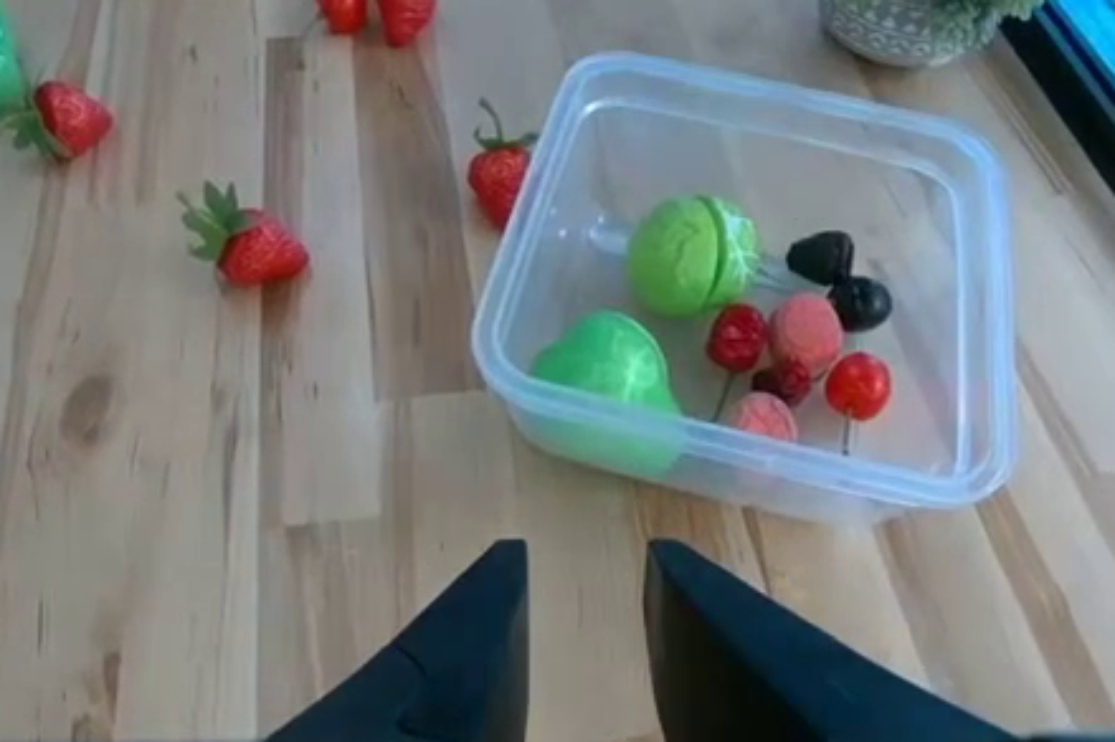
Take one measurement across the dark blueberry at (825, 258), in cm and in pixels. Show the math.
Physical size ≈ 2.6 cm
Endpoints: (786, 258), (852, 258)
Size in the image = 852 − 786 = 66 px
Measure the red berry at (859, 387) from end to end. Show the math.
Physical size ≈ 2.5 cm
Endpoints: (859, 353), (859, 419)
Size in the image = 419 − 353 = 66 px
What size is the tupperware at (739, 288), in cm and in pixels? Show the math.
Physical size ≈ 17.3 cm
Endpoints: (506, 237), (1011, 349)
Size in the image = √((1011 − 506)² + (349 − 237)²) = 517 px
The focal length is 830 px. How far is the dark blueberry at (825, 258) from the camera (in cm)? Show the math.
Distance = focal length × physical size ÷ size in the image = 830 × 2.6 ÷ 66 = 32.7 cm
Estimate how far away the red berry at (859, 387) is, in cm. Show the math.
Distance = focal length × physical size ÷ size in the image = 830 × 2.5 ÷ 66 = 31.4 cm
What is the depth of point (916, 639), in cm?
28.4
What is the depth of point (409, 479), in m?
0.299
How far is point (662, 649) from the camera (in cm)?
9.5
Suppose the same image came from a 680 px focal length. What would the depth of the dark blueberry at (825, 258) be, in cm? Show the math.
Distance = focal length × physical size ÷ size in the image = 680 × 2.6 ÷ 66 = 26.8 cm
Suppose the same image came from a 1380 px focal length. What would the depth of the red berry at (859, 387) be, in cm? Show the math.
Distance = focal length × physical size ÷ size in the image = 1380 × 2.5 ÷ 66 = 52.3 cm
